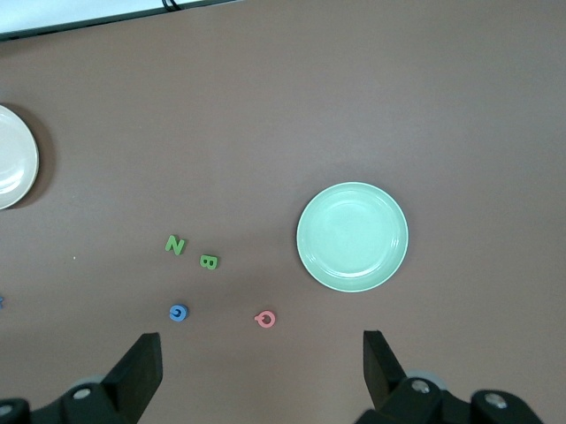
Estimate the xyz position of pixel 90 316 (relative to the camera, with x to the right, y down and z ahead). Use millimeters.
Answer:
(-379, 202, 662)

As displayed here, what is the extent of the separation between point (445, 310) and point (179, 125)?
0.604 m

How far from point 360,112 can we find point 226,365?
0.540 metres

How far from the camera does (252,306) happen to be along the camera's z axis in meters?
0.650

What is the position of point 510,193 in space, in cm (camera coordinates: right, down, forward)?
(41.3, -3.6, 62.1)

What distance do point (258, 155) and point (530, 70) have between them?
50.9cm

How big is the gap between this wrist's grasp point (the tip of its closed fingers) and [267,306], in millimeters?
500

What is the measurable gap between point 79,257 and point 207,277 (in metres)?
0.252

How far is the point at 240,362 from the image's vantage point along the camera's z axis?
658 mm

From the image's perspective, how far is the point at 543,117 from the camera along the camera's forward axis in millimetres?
610

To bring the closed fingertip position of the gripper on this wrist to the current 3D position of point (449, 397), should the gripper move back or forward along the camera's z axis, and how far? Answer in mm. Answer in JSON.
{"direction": "back", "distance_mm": 59}

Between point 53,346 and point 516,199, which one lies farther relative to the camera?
point 53,346

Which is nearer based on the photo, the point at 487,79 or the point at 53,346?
the point at 487,79

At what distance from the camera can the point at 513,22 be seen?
60.1 cm

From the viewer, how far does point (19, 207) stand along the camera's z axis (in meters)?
0.651

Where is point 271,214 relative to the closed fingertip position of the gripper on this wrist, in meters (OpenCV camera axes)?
(-0.015, -0.058, 0.473)

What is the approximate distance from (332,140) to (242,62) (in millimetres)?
216

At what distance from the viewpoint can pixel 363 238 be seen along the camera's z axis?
0.629 meters

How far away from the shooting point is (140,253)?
25.59 inches

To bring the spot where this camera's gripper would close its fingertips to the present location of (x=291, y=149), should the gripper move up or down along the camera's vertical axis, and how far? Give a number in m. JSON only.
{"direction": "up", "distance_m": 0.177}

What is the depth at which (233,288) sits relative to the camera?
2.128 feet

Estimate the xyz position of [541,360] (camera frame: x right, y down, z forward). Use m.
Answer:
(0.485, 0.279, 0.640)

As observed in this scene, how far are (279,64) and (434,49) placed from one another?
0.279 meters

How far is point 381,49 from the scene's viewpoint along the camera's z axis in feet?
2.004
